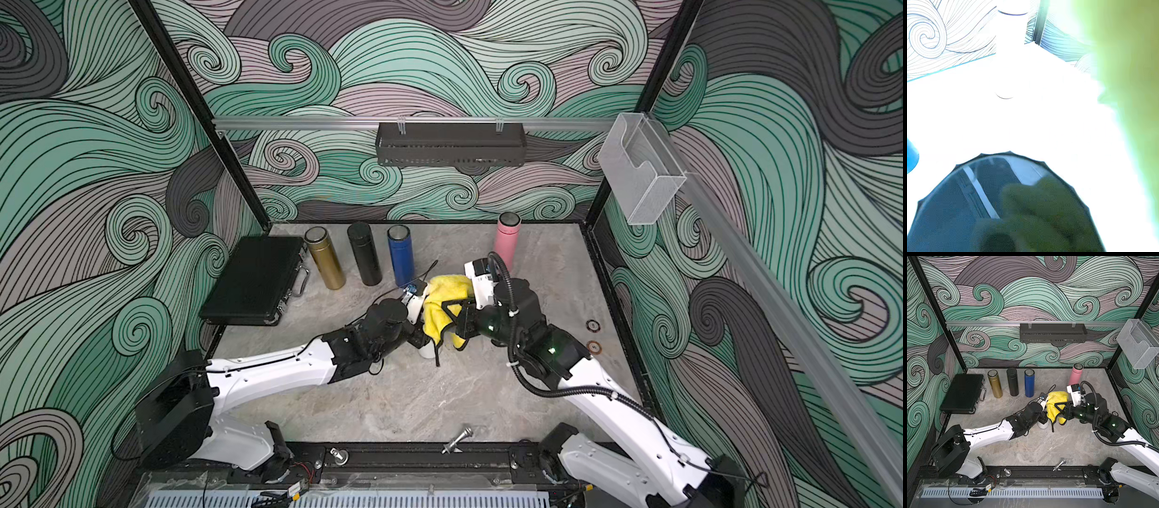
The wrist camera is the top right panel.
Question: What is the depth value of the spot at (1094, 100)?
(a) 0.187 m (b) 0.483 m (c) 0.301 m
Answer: b

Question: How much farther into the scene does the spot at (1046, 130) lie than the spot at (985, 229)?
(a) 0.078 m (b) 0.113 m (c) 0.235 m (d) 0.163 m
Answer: d

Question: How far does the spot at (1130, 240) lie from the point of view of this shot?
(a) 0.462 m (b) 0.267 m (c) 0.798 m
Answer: b

